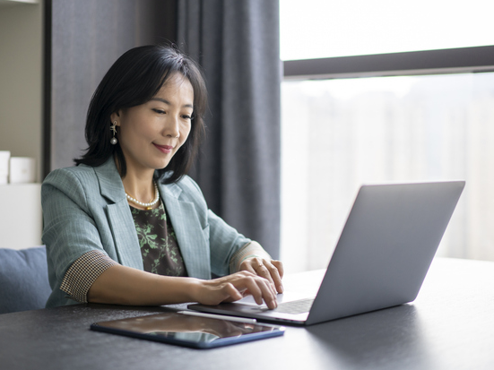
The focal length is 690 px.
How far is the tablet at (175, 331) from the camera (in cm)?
97.9
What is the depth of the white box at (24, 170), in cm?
241.0
